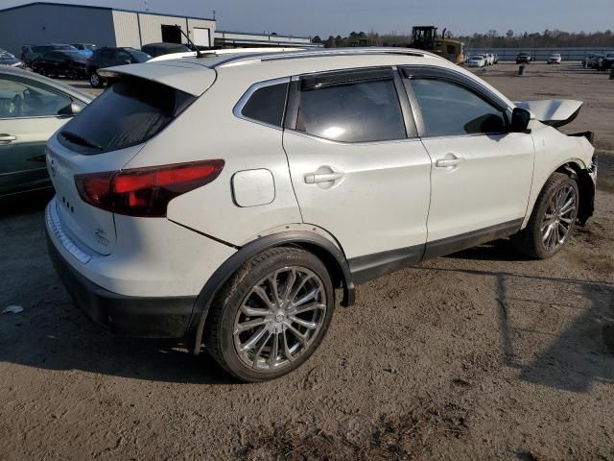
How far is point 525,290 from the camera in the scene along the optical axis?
3.93 m

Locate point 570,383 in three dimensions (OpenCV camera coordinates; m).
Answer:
(1.50, 0.87, 2.83)

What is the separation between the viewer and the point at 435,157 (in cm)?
324

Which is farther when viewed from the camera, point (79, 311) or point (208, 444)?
point (79, 311)

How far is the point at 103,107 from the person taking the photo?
2922mm

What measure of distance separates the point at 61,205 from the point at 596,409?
10.5 feet

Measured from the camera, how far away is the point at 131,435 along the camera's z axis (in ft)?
8.03

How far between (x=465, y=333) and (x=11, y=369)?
2827 mm

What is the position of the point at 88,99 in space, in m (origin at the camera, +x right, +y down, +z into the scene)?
(-2.37, -1.42, 5.41)

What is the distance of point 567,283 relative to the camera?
4047 mm

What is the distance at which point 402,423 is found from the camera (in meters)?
2.54

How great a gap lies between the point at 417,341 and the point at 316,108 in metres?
1.63

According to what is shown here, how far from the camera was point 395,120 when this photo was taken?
3.16 metres

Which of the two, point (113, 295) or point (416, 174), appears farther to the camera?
point (416, 174)

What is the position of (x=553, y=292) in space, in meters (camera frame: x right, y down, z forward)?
(1.93, 0.48, 3.90)

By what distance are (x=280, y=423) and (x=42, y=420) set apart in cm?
121

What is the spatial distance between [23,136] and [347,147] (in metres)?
3.66

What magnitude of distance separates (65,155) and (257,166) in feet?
3.60

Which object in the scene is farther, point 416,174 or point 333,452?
point 416,174

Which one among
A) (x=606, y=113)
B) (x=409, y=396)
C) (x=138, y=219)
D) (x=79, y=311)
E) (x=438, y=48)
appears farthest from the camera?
(x=438, y=48)

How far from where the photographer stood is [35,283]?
3.87 metres

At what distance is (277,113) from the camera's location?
2693 mm

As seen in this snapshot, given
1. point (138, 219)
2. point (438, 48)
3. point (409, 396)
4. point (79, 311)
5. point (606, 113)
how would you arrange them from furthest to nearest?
point (438, 48) → point (606, 113) → point (79, 311) → point (409, 396) → point (138, 219)
